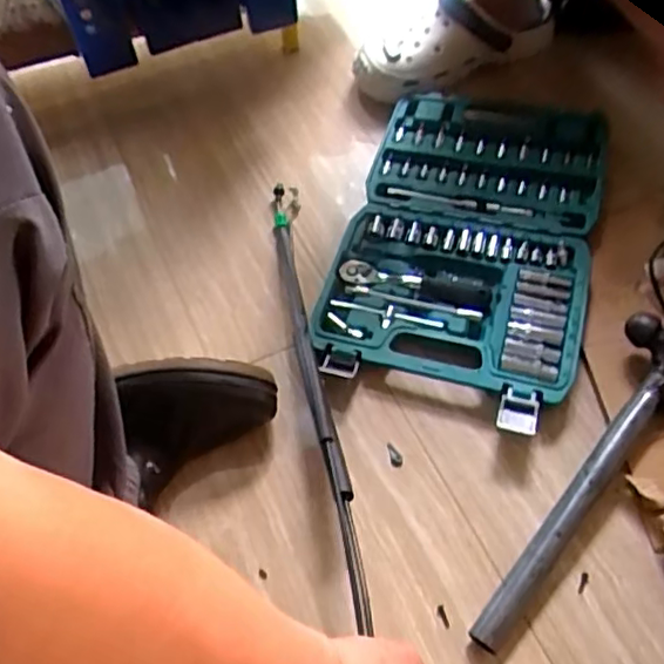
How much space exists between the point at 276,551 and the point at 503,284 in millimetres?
346

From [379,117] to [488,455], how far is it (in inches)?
19.88

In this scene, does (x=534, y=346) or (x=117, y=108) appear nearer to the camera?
(x=534, y=346)

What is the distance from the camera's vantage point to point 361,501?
610 millimetres

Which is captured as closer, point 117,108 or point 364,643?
point 364,643

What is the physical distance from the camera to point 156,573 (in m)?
0.259

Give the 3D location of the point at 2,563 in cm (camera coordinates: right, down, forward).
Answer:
(-9.7, 6.8, 20.7)

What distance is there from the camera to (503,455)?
0.630 metres

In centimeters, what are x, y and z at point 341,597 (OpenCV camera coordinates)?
(0.8, 21.2, 55.7)

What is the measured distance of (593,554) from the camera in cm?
57.8

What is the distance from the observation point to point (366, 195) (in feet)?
2.602

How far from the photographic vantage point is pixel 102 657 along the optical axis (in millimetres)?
240

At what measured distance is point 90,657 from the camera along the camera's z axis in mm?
236

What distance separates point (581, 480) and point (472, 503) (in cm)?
9.3

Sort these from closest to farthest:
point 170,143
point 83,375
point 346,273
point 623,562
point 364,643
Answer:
point 83,375, point 364,643, point 623,562, point 346,273, point 170,143

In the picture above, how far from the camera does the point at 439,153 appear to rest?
0.839m

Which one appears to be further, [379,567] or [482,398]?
[482,398]

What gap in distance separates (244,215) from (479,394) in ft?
1.145

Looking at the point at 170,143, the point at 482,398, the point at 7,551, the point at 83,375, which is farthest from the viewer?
the point at 170,143

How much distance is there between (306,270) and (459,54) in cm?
38.4

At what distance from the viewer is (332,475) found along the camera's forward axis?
1.858 feet

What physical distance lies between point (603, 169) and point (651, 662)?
515 millimetres

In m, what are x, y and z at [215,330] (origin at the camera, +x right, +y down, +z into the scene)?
(-0.120, -0.002, 0.718)
